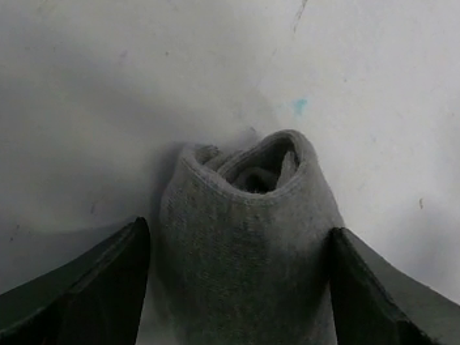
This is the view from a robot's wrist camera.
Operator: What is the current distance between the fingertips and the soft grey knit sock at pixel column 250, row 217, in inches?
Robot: Distance is 0.8 in.
